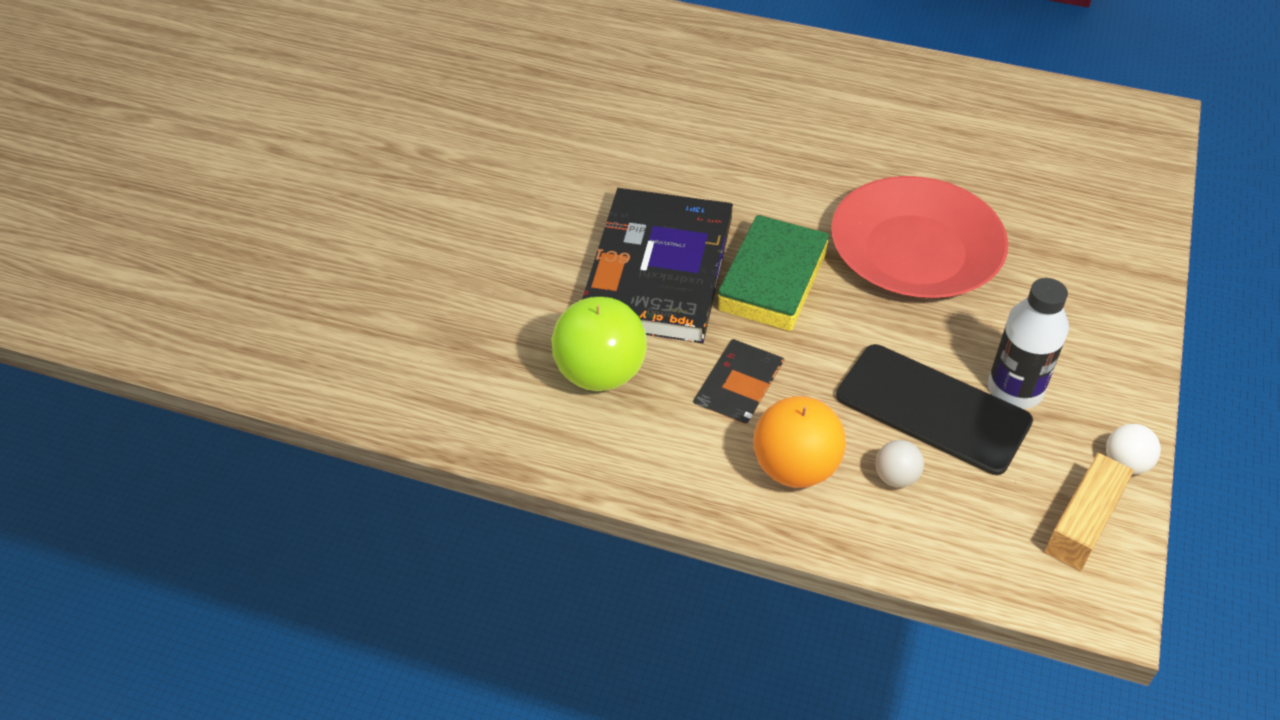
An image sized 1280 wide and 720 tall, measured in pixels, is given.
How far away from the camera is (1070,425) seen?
3.716 feet

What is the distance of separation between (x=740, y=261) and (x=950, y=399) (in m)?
0.236

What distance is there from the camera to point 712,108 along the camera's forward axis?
55.90 inches

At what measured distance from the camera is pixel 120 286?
1.242 metres

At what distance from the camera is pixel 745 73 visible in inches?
57.52

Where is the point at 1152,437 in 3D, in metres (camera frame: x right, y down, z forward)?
(0.426, 0.064, 1.073)

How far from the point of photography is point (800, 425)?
104.4cm

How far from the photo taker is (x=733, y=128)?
55.02 inches

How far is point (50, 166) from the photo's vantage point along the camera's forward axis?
4.447 feet

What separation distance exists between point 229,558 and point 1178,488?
134.8 centimetres

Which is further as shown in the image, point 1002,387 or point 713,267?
point 713,267

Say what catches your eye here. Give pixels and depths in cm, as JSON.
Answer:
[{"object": "phone", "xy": [935, 408], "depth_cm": 113.4}, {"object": "ball", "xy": [899, 463], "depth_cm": 106.1}]

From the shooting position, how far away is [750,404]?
1146 millimetres

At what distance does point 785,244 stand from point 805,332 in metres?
0.095

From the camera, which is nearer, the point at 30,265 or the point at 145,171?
the point at 30,265

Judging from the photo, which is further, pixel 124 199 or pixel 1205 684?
pixel 1205 684

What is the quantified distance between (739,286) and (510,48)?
0.475 metres

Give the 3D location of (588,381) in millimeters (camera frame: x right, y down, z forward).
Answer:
(-45, 19, 1119)
